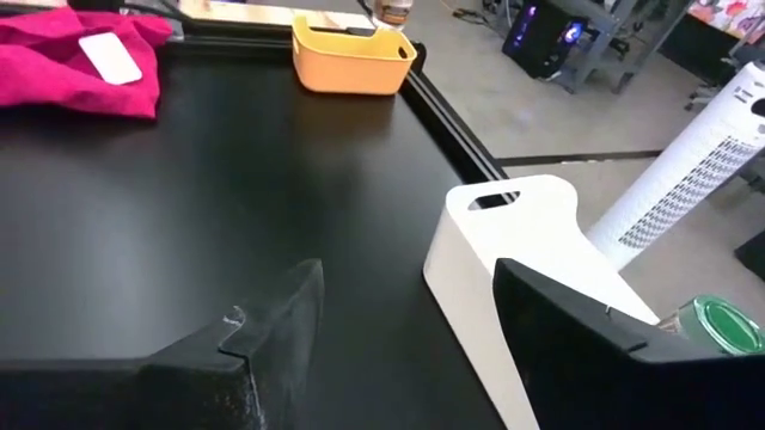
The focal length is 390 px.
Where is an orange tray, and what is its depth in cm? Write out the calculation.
Pixel: (356, 65)
Opposite edges: (293, 51), (408, 69)
Apparent size = sqrt((408 - 293)**2 + (69 - 51)**2) = 116 px
Actual size ~ 14.6 cm
Distance from the camera = focal length * actual size / apparent size = 390 * 14.6 / 116 = 49.1 cm
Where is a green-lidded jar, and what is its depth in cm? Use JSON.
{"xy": [710, 321], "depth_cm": 22.3}
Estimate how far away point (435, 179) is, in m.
0.436
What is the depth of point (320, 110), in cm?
47.7
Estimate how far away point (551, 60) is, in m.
2.945
